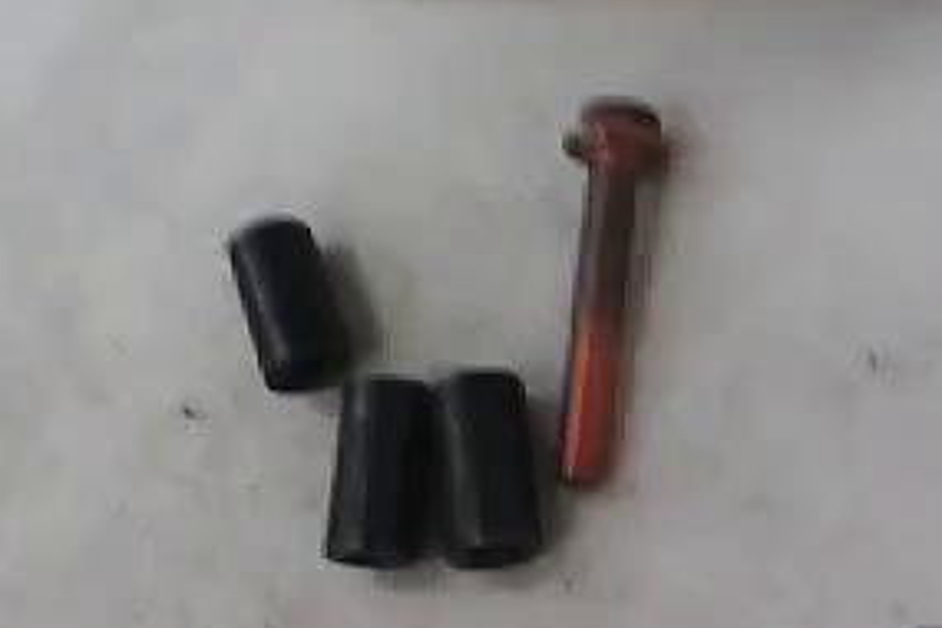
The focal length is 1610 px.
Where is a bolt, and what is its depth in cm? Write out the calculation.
Location: (619, 137)
Edges: (611, 471), (619, 101)
Apparent size = √((619 - 611)² + (471 - 101)²) = 370 px
True size ≈ 7.1 cm
Depth = focal length × true size / apparent size = 1610 × 7.1 / 370 = 30.9 cm
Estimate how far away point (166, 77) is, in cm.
37.5
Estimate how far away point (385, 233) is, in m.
0.34
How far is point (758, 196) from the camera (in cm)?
30.5
